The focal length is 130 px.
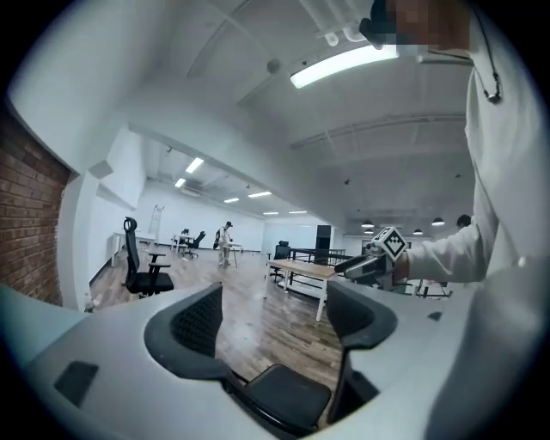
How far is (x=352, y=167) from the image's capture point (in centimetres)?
331.1

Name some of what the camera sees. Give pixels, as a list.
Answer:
- seat (280, 395)

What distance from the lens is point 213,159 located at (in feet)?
5.680

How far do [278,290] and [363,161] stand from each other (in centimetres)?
407.5

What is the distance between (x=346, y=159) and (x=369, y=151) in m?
0.634

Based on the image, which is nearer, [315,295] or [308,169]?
[315,295]

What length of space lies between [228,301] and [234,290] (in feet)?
1.835

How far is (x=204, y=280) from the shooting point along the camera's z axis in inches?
111.75

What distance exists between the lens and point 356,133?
2171mm

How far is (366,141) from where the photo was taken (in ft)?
7.490

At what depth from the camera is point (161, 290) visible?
1.157 m

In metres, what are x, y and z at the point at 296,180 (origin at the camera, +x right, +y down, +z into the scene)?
(0.564, -1.046, 3.369)

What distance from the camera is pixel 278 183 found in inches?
111.79

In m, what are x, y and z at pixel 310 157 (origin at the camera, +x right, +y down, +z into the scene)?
(1.005, -1.756, 3.382)

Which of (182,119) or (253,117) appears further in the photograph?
(253,117)

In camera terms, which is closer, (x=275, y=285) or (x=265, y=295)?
(x=265, y=295)

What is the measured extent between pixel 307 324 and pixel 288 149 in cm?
363.7

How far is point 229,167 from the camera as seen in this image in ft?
6.395
